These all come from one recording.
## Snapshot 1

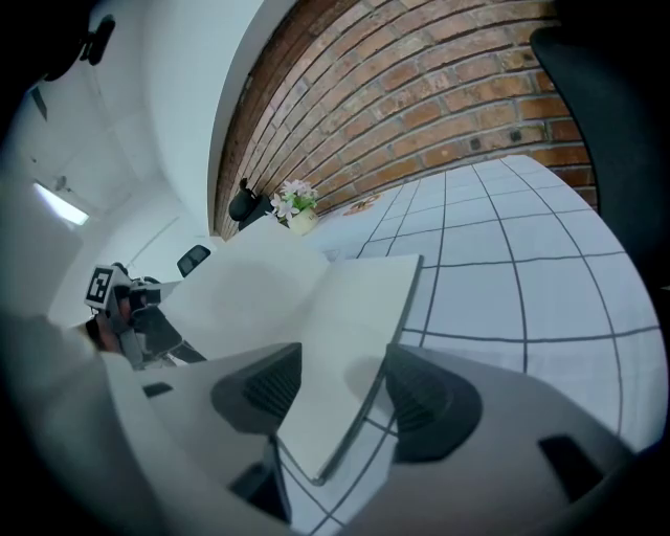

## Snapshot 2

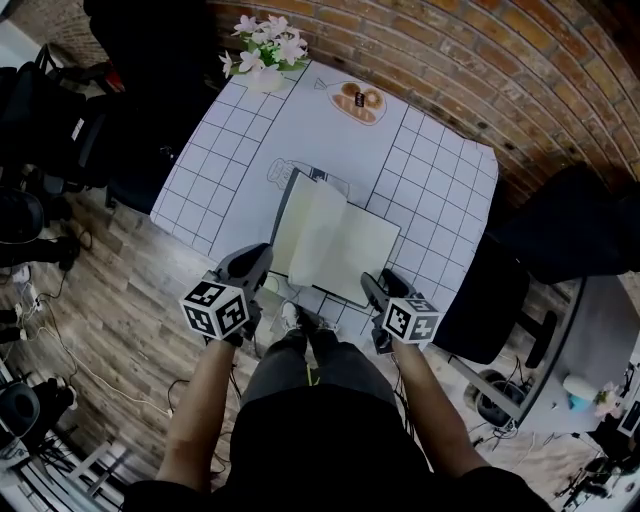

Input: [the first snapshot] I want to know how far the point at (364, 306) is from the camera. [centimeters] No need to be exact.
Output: 15 centimeters
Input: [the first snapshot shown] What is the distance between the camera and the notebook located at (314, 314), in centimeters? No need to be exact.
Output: 19 centimeters
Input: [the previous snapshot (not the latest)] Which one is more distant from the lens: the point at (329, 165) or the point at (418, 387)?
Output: the point at (329, 165)
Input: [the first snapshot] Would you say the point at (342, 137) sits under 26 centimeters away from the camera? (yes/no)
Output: no
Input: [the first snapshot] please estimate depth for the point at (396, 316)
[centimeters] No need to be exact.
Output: 12 centimeters
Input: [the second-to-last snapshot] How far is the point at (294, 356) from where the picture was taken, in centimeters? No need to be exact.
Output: 10 centimeters
